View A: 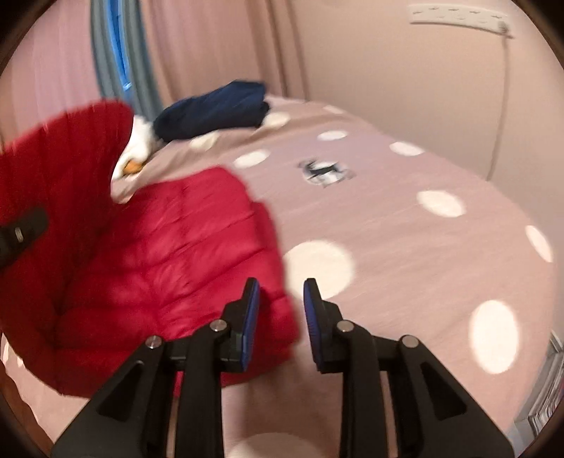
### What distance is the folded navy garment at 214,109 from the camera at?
About 484 mm

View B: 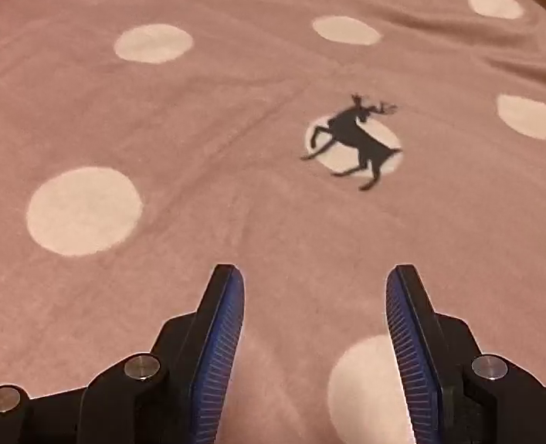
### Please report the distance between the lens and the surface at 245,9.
About 438 mm

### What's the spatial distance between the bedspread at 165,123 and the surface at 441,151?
About 199 mm

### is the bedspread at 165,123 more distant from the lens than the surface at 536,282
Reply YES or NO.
YES

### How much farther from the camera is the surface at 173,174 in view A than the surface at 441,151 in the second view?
131 mm

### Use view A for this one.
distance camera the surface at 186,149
About 474 mm

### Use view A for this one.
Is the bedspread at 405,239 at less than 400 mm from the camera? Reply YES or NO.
YES

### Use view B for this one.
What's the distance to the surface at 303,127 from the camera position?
About 331 mm

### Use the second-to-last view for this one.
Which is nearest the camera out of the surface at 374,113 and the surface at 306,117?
The surface at 306,117

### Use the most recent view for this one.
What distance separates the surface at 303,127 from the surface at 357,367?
About 177 mm

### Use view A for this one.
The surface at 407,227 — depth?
About 219 mm

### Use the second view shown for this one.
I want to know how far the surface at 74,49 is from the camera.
About 361 mm

